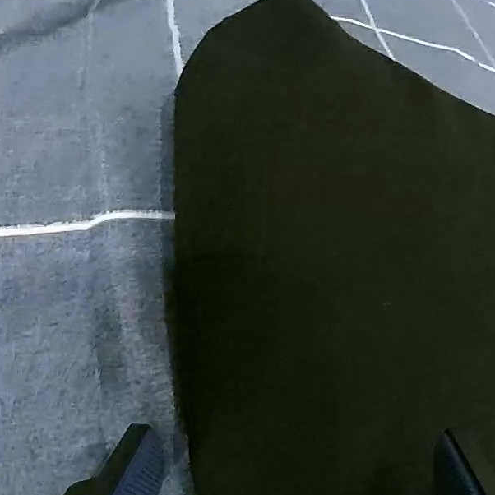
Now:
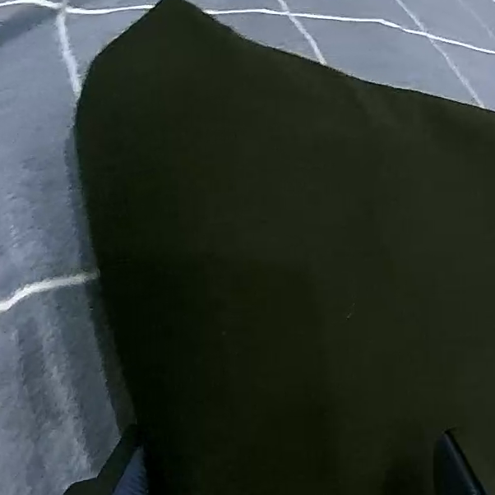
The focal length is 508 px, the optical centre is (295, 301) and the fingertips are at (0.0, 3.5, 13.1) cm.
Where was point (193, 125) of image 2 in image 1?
[284, 107]
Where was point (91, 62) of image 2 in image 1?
[205, 32]
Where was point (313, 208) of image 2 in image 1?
[379, 199]
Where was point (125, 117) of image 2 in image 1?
[225, 87]
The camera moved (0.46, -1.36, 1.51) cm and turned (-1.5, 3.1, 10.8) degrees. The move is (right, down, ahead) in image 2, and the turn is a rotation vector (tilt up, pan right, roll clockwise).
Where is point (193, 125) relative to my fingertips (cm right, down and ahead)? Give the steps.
In image 1: (284, 107)
Lens distortion: large, but it has little effect on this depth
With the camera's turn undone = (284, 107) rotated by (1.5, -3.1, -10.8) degrees = (218, 99)
Shift in y = 99 − 125 = -26 px
Pixels from centre = 99 − 301 = -202 px
Depth = (focal length × move down − pixels from centre × move ahead) / shift = (508 × (-1.36) − (-202) × 1.51) / (-26) = (-690.88 − (-305.02)) / (-26) = -385.86 / (-26) = 14.8 cm
Right of the camera ≈ -3.1 cm
Down from the camera ≈ -5.4 cm
From the fingertips = (right, down, depth) − fingertips = (-3.1, -5.4, 14.8) − (0.0, 3.5, 13.1) = (-3.1, -8.9, 1.7) cm
Between the fingers? no
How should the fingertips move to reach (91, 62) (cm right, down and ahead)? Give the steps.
In image 1: (205, 32)
Lens distortion: too large to triangulate
Depth ≈ 15.9 cm
Right of the camera ≈ -7.4 cm
Down from the camera ≈ -8.7 cm
From the fingertips = (right, down, depth) − fingertips = (-7.4, -8.7, 15.9) − (0.0, 3.5, 13.1) = (-7.4, -12.2, 2.8) cm
Between the fingers? no
